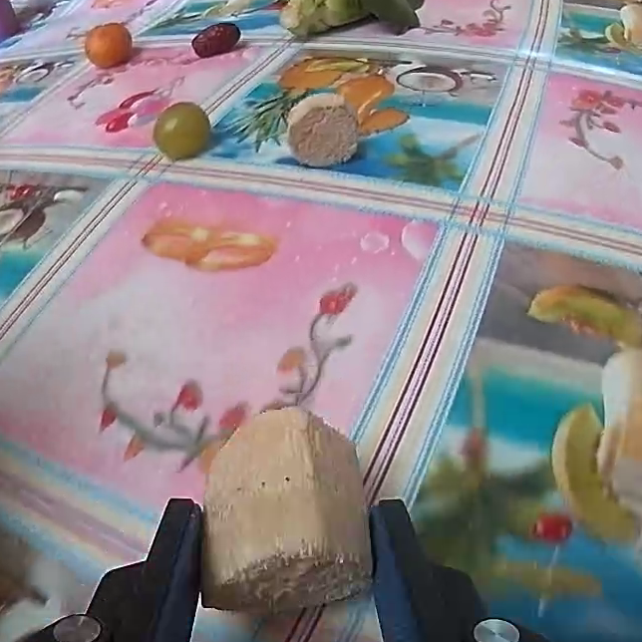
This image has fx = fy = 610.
Prompt: Sweeping your gaze from the left side of the picture, which of the green fruit located at (180, 131) or the beige cut chunk located at (285, 499) would you notice later?
Response: the beige cut chunk

Prompt: If the green fruit located at (180, 131) and the beige cut chunk located at (285, 499) were accidentally swapped, on which side of the beige cut chunk located at (285, 499) would the green fruit located at (180, 131) then be, right or left?
Response: right

Prompt: If an ultrasonic sensor beside the lens pinged both, which echo would return last: the beige cut chunk located at (285, 499) or the green fruit located at (180, 131)?
Response: the green fruit

